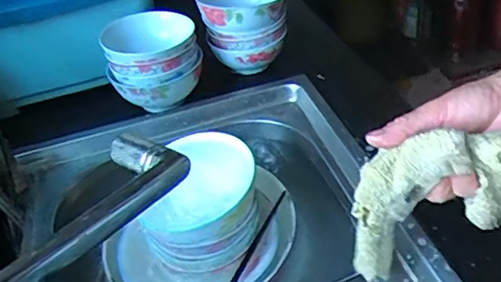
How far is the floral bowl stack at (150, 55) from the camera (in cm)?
68.3
